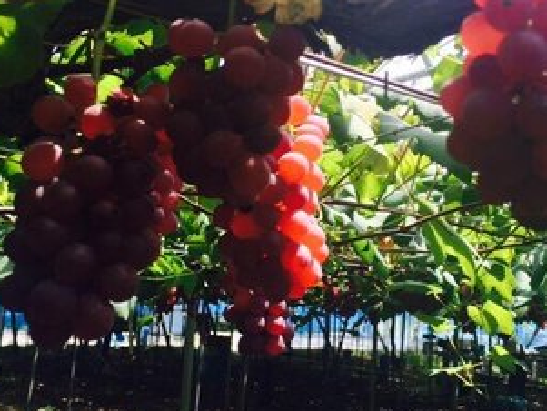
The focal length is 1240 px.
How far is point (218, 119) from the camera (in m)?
0.75
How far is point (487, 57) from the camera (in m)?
0.64
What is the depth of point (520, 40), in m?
0.62
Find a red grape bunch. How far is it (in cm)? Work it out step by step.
Pixel: (253, 166)
Edges: (228, 31), (282, 348)
Apparent span = sqrt((282 - 228)**2 + (348 - 31)**2) = 322 px
True span ~ 20.0 cm
Distance from the camera = focal length * true span / apparent span = 1240 * 20.0 / 322 = 77.0 cm
